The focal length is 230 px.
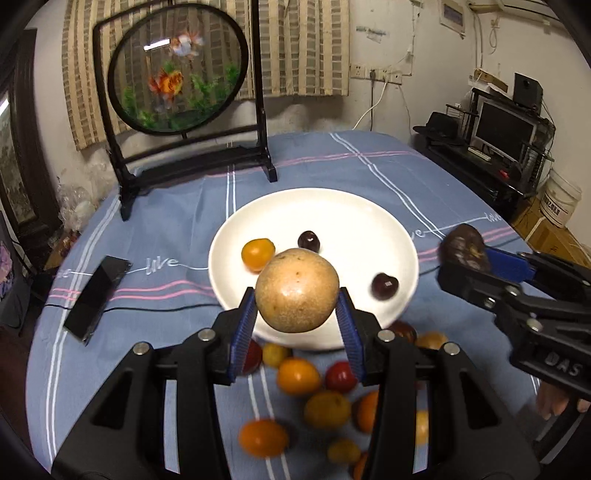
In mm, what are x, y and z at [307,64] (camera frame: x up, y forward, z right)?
(705, 751, 49)

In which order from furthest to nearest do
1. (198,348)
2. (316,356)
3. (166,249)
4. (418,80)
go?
1. (418,80)
2. (166,249)
3. (316,356)
4. (198,348)

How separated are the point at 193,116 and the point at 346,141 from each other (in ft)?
1.323

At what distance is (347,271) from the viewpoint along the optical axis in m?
0.271

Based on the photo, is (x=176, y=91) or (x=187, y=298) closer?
(x=187, y=298)

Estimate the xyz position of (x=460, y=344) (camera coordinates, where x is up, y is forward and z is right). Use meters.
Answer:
(-0.124, 0.182, 0.185)

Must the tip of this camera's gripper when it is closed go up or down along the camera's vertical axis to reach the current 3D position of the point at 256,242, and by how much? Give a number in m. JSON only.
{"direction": "up", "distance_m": 0.025}

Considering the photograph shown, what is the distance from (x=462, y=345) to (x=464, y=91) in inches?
68.96

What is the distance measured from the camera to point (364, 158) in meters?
0.500

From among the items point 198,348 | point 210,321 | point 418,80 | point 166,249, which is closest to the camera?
point 198,348

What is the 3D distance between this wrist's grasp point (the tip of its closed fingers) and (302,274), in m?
0.032

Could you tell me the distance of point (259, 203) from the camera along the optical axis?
1.116 feet

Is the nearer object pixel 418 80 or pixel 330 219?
pixel 330 219

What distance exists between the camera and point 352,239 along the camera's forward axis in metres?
0.311

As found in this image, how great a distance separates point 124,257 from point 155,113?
0.289 meters

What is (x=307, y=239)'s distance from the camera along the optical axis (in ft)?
0.926

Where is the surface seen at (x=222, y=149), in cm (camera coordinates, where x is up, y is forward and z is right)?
(18.8, 46.1, -16.2)

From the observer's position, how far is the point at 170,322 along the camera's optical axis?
0.724ft

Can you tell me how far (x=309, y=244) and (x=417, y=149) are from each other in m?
1.355

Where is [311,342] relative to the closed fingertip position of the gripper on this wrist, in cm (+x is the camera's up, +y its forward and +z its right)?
(-6.0, 5.2, 1.4)

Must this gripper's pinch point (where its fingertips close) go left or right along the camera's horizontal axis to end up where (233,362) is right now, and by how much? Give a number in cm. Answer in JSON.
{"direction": "left", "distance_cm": 2.1}

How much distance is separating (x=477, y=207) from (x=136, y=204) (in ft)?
2.437

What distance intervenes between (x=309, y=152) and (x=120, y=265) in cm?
47.9

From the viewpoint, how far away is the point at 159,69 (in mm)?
295

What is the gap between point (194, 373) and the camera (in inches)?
2.19

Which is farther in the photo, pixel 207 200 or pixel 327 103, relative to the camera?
pixel 327 103

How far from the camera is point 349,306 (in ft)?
0.327
